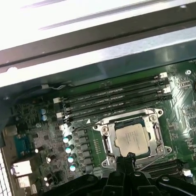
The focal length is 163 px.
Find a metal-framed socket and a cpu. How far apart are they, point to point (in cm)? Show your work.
Metal-framed socket: at (155, 132), depth ≈ 22.8 cm
Cpu: at (130, 137), depth ≈ 22.6 cm
Difference across the image ≈ 3.7 cm
Depth difference = 22.8 − 22.6 = 0.2 cm
Distance = √(difference across the image² + depth difference²) = √(3.7² + 0.2²) = 3.7 cm
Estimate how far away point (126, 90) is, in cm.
23.2
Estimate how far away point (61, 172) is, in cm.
23.8
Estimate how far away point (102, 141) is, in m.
0.237
